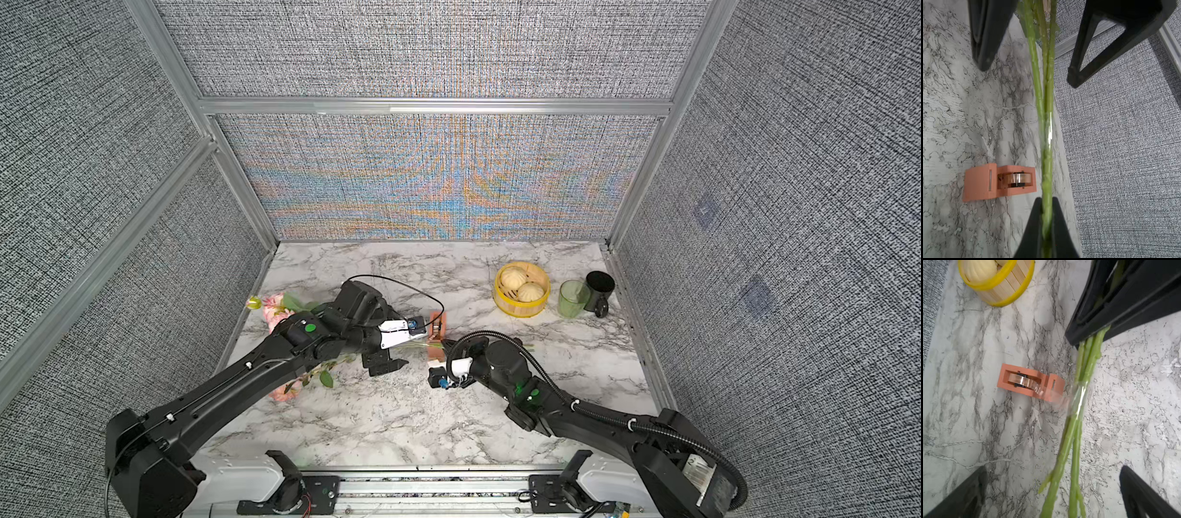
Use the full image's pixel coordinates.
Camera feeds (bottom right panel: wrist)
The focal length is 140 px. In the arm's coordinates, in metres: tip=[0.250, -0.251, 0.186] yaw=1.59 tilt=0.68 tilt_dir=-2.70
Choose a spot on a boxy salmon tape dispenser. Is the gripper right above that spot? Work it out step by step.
Boxy salmon tape dispenser: pixel (1004, 379)
Going straight down, the gripper lands at: (1080, 436)
Offset right in the image ≈ -0.127 m
Offset up in the image ≈ 0.094 m
Image right, in the arm's axes = (cos(yaw), sin(yaw)) = (cos(1.59), sin(1.59)) = (-0.019, 1.000)
Image up, in the arm's axes = (-sin(yaw), cos(yaw)) = (-1.000, -0.019)
Move = offset right × image right + offset up × image up = -0.127 × (-0.019, 1.000) + 0.094 × (-1.000, -0.019) = (-0.092, -0.129) m
Goal = tip + move = (0.250, -0.251) + (-0.092, -0.129) = (0.158, -0.380) m
Length of the move = √((-0.092)² + (-0.129)²) = 0.158 m
Lined up (within 0.02 m)? 0.158 ≥ 0.02, so no
